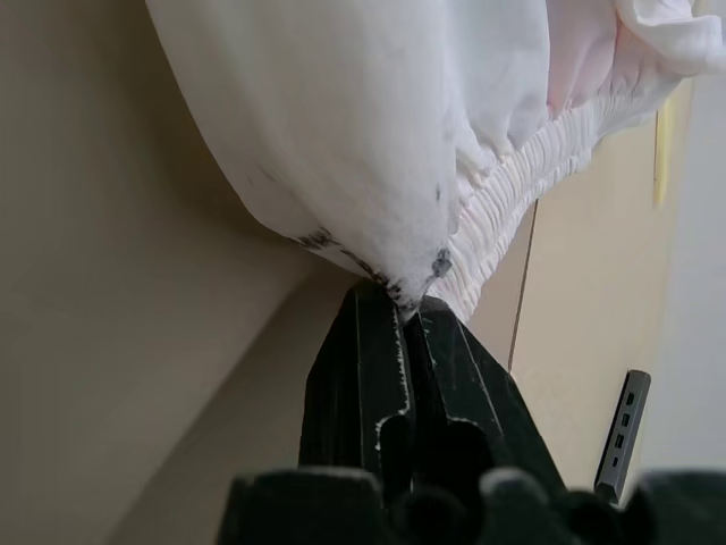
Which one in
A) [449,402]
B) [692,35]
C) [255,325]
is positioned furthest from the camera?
[692,35]

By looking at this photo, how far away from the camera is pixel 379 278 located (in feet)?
0.235

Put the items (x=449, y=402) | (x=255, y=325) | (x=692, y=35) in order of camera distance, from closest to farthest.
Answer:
1. (x=449, y=402)
2. (x=255, y=325)
3. (x=692, y=35)

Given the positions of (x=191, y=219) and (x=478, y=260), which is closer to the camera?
(x=191, y=219)

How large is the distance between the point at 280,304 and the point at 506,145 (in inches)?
2.70

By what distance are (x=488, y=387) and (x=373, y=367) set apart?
0.055 feet

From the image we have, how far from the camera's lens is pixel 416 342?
68 mm

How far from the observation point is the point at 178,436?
0.249ft

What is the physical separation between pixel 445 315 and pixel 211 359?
41mm

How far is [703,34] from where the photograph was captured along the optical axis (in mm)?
150

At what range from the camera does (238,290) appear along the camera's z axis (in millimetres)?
82

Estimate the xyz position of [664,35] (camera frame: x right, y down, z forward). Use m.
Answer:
(0.102, -0.078, 0.146)

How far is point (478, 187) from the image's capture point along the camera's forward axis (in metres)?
0.108

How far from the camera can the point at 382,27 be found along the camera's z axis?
0.234ft

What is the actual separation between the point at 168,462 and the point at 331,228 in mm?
49

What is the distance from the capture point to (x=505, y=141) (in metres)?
0.110

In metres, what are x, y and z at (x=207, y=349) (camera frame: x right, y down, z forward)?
(-0.026, 0.014, 0.078)

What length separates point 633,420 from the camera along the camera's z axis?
1.419 ft

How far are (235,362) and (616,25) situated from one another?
155 millimetres

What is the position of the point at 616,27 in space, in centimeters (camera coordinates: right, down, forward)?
(8.4, -7.9, 14.3)

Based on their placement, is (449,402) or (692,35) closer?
(449,402)

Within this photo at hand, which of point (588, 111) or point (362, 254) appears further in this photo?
point (588, 111)
